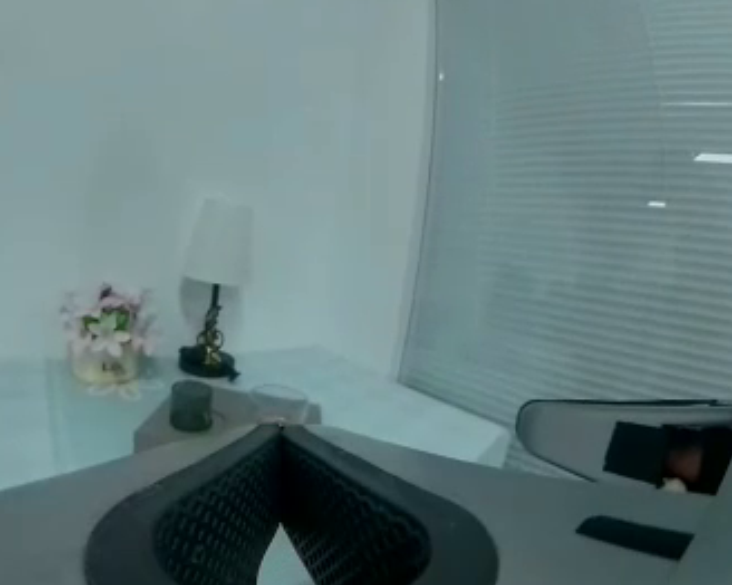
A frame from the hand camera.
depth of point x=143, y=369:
58.2 cm
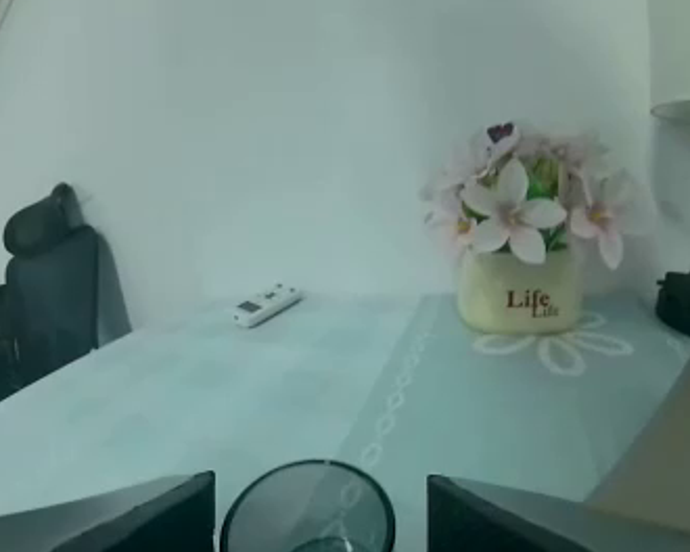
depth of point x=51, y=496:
12.9 cm
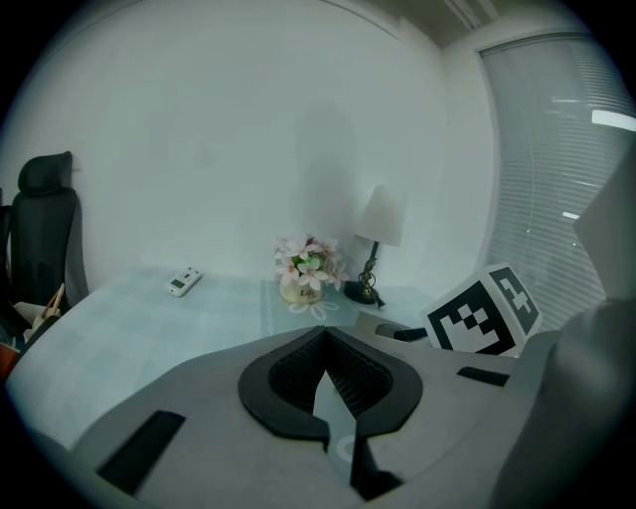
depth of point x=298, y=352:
7.2 cm
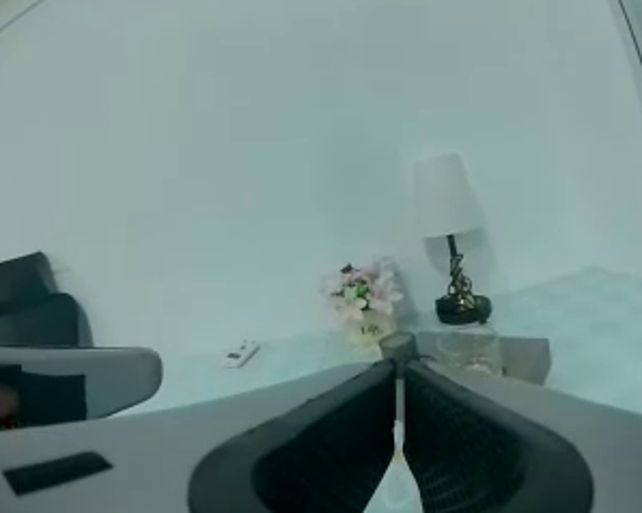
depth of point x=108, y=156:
91.4 cm
